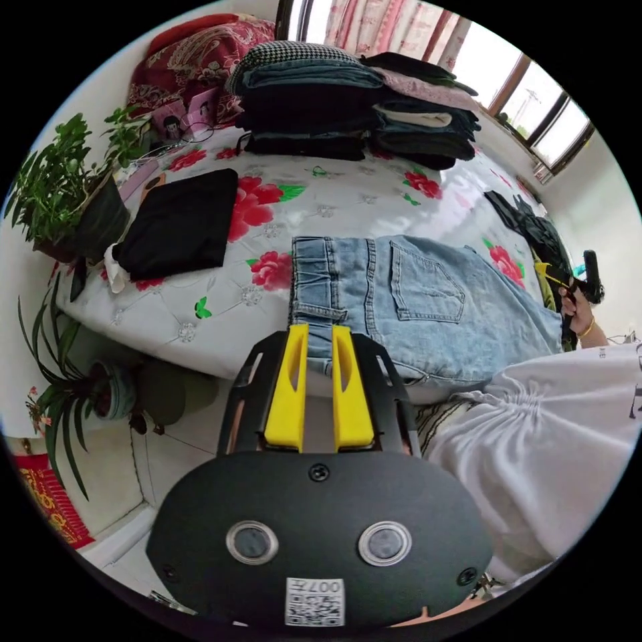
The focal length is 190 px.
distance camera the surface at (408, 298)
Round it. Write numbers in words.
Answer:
twenty-four centimetres
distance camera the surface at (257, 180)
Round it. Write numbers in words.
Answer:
thirty-two centimetres
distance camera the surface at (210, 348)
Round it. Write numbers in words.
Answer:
twenty-four centimetres
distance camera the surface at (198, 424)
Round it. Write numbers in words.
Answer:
eighty-five centimetres
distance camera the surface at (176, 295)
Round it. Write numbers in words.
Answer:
twenty-five centimetres
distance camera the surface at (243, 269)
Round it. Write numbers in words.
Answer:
twenty-seven centimetres
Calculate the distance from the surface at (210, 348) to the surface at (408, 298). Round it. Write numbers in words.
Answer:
twenty-nine centimetres
